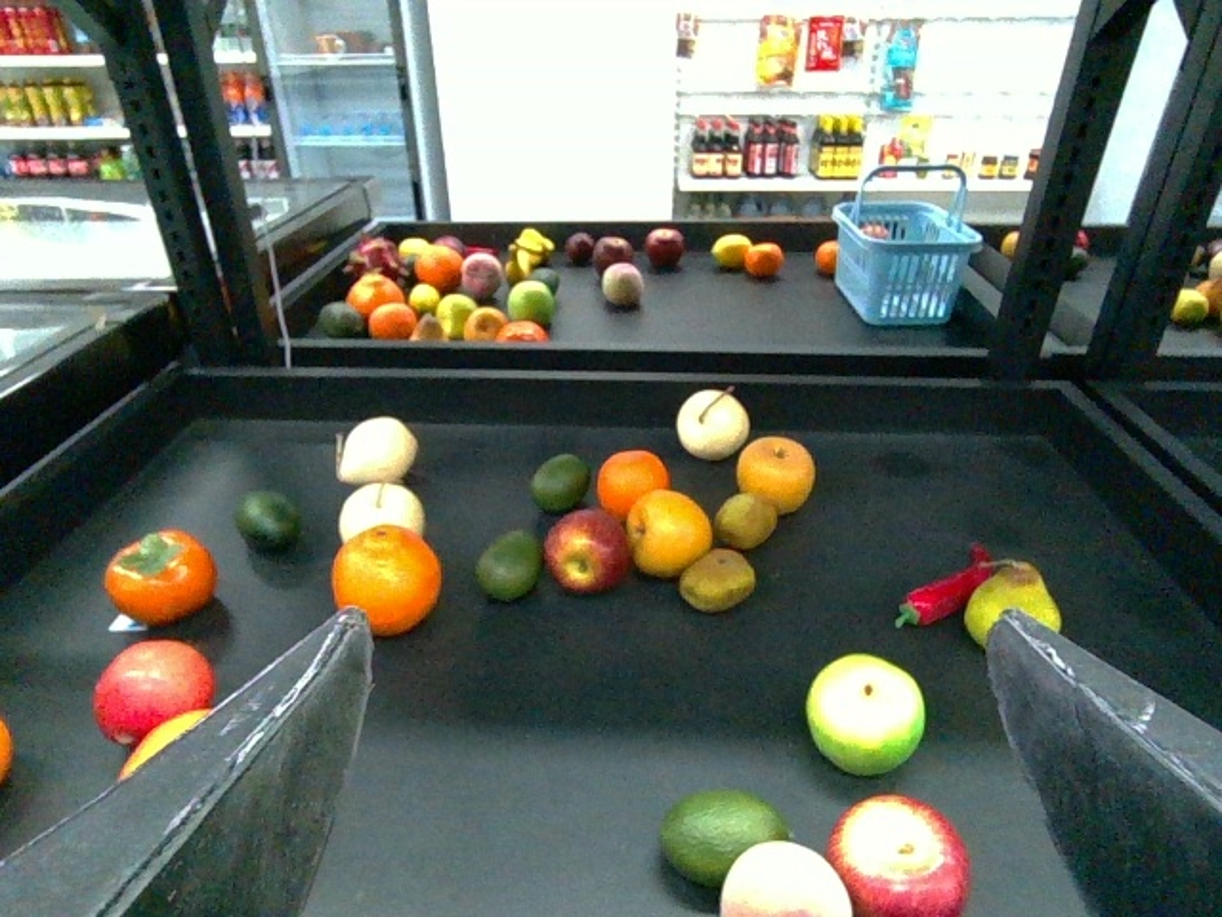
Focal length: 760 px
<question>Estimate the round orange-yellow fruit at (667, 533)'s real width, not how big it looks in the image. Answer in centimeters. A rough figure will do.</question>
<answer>roughly 8 cm</answer>
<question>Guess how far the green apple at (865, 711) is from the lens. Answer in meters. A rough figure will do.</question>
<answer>roughly 0.54 m</answer>
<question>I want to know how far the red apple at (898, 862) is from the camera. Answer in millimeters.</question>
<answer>roughly 437 mm</answer>
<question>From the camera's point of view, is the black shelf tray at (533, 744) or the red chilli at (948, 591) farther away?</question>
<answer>the red chilli</answer>
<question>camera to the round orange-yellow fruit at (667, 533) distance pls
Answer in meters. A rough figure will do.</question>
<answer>roughly 0.72 m</answer>
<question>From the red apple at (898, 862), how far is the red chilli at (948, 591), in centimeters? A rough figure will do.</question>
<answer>roughly 31 cm</answer>
